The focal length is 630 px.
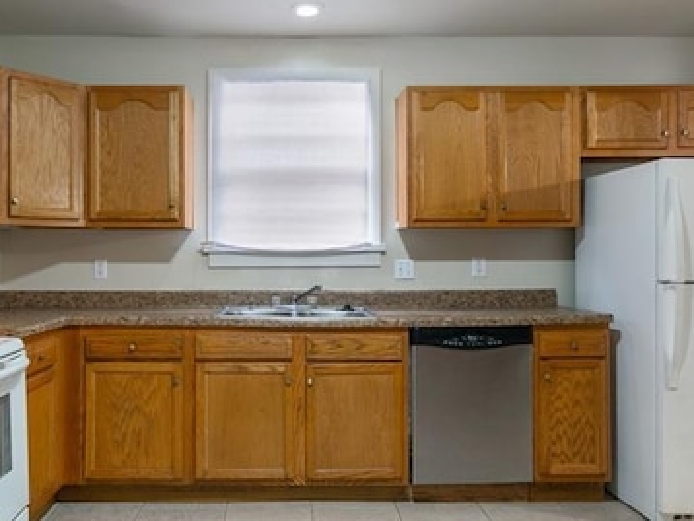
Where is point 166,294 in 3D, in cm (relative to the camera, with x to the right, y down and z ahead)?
(-104, 19, 351)

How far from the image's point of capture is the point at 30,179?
9.53 feet

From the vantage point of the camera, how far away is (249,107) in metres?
3.61

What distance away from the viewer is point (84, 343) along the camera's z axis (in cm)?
289

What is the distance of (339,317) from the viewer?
317 centimetres

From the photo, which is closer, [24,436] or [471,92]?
[24,436]

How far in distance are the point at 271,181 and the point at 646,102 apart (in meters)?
2.03

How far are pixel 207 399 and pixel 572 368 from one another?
1.76 meters

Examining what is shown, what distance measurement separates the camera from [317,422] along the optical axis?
3054 millimetres

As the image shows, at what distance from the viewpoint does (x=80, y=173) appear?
123 inches

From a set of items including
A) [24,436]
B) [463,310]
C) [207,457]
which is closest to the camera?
[24,436]

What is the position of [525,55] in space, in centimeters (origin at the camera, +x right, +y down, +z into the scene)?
(100, -119, 384)

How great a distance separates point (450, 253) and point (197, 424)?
1.73 m

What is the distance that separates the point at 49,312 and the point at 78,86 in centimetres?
120

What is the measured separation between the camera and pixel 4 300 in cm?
334

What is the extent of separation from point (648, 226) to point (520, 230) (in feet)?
2.62

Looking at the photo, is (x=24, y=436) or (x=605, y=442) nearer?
(x=24, y=436)

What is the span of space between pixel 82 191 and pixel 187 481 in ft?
5.10

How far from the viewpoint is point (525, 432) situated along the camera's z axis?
319 centimetres

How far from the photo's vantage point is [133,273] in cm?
350

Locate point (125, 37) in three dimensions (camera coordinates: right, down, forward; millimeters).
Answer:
(-1274, -1283, 3467)

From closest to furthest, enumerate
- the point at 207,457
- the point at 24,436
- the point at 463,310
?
1. the point at 24,436
2. the point at 207,457
3. the point at 463,310

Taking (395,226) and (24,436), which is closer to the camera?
(24,436)
